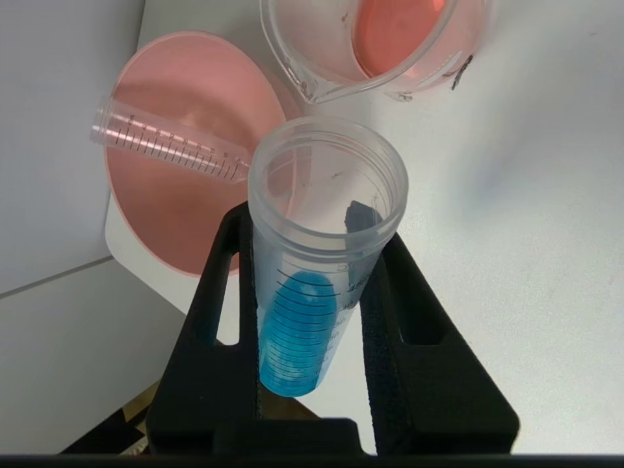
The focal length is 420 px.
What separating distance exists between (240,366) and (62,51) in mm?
309

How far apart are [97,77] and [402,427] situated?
348 millimetres

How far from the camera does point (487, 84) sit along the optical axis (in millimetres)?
245

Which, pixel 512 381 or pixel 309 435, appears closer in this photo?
pixel 309 435

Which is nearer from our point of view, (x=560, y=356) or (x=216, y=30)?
(x=560, y=356)

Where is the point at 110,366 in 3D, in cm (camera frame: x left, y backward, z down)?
(29.5, -58.6, 19.4)

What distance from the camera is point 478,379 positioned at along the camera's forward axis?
0.245 ft

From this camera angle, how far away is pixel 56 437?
0.564 m

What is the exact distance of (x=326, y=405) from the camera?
1.161 ft

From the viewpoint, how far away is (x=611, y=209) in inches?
9.29

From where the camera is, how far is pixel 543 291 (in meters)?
0.259

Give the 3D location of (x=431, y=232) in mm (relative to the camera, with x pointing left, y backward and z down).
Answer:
(-76, -280, -1)

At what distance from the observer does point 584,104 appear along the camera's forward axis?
229 millimetres

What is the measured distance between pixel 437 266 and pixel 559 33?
0.470 ft

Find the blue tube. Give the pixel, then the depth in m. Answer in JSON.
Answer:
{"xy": [311, 273], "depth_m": 0.097}

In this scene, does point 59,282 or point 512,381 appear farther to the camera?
point 59,282

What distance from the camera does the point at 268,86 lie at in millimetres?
214

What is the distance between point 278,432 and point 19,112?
31.6 centimetres

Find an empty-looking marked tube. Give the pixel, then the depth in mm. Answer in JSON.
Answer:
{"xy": [168, 147], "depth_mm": 262}
